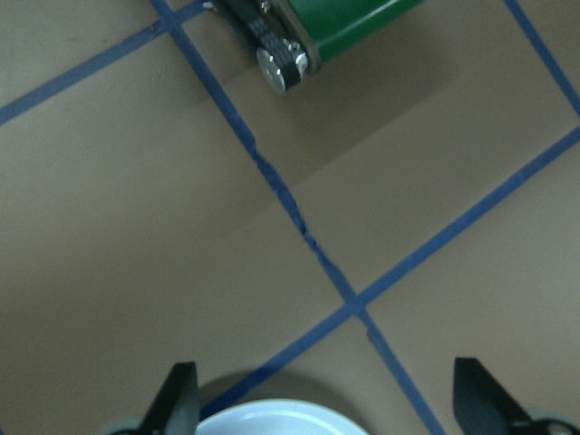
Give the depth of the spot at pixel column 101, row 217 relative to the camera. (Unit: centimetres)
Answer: It's about 28.9 centimetres away.
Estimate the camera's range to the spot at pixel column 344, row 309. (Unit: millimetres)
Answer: I'd estimate 303 millimetres.
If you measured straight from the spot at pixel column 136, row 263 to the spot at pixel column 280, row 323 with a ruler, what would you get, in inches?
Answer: Looks like 4.3 inches.
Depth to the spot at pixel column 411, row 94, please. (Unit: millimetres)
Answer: 322 millimetres, roughly.
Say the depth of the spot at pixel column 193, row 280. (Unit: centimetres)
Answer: It's roughly 29.2 centimetres from the lens.
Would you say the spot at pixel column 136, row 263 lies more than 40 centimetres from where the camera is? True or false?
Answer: false
